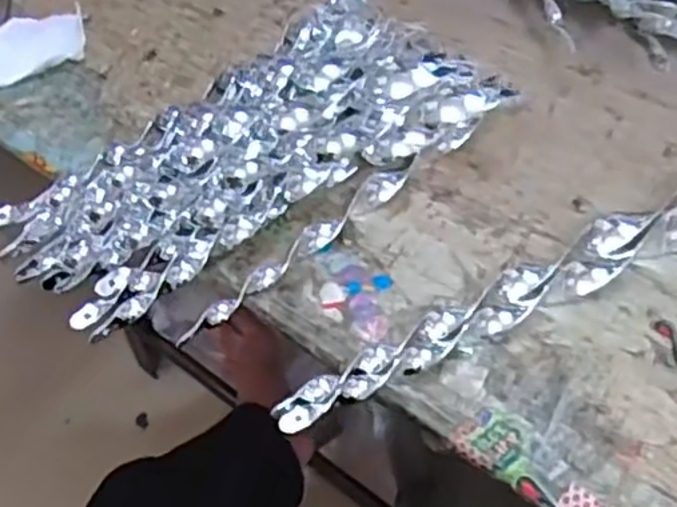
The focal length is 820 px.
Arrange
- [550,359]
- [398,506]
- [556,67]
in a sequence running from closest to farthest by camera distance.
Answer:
[550,359], [556,67], [398,506]

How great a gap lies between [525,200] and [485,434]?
0.544 feet

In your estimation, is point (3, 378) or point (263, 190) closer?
point (263, 190)

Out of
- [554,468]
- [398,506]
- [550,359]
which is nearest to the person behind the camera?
[554,468]

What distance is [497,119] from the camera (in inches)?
22.34

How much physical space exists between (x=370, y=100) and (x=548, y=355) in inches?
7.62

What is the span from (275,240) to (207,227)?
0.042m

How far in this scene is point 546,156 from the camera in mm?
534

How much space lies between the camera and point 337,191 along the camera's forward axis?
516 mm

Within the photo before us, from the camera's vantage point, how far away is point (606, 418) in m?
0.403

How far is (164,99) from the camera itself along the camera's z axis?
584 mm

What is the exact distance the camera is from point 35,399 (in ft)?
4.112

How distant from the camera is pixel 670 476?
38.1 centimetres

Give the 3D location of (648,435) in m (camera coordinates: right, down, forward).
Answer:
(0.150, 0.088, 0.396)

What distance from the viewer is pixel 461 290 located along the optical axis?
1.514 feet

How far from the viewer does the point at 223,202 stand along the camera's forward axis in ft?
1.561

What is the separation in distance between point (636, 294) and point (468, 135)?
0.153 meters

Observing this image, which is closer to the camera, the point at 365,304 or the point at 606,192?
the point at 365,304

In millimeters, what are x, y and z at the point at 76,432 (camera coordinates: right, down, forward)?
(-387, 266, 1212)

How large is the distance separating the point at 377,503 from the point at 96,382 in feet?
1.591

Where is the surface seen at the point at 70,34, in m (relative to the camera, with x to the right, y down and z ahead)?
(-0.206, -0.169, 0.629)

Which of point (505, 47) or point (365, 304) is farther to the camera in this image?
point (505, 47)

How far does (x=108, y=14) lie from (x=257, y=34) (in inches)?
5.18
